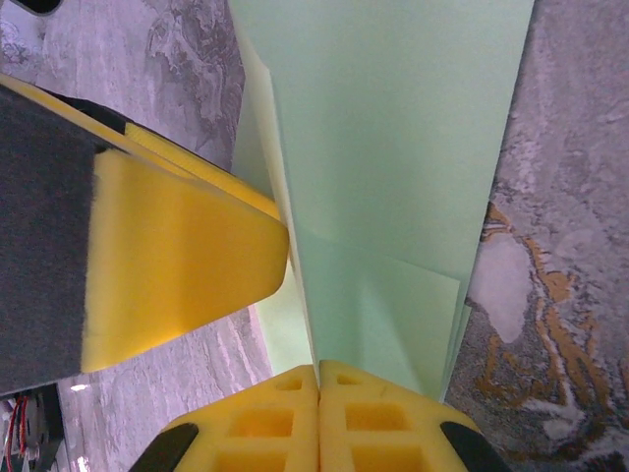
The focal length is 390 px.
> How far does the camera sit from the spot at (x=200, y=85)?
Depth: 0.172m.
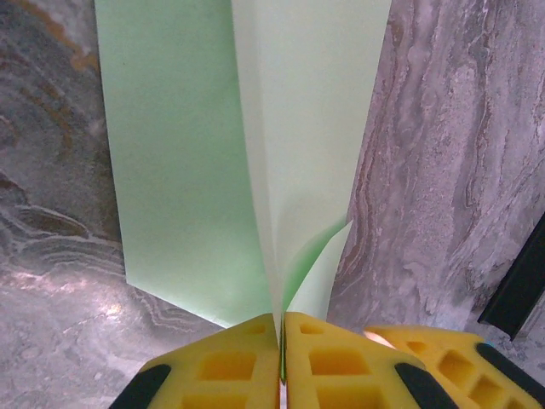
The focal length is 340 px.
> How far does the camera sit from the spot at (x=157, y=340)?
Depth: 0.117m.
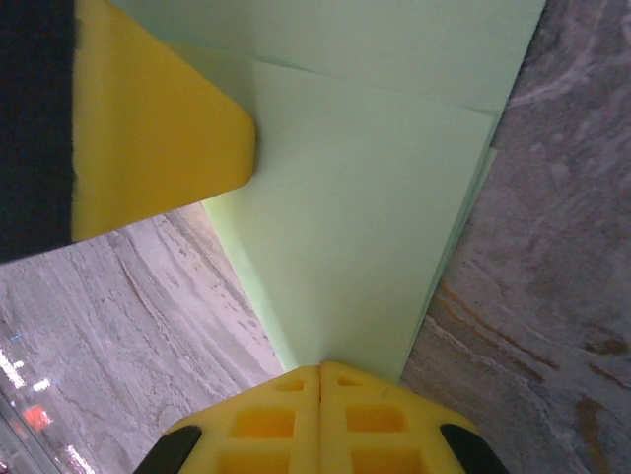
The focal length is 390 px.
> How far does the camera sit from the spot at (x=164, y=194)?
Depth: 0.066m.
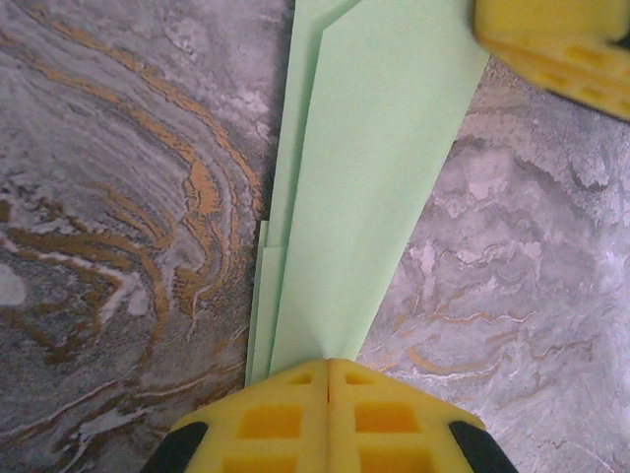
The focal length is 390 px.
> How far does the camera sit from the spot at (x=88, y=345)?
Depth: 0.065m.
